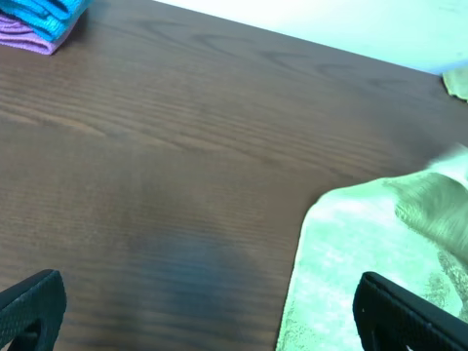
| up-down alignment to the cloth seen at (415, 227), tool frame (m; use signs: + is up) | -0.108 |
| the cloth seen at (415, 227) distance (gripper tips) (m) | 0.295 |
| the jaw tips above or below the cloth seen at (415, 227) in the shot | below |
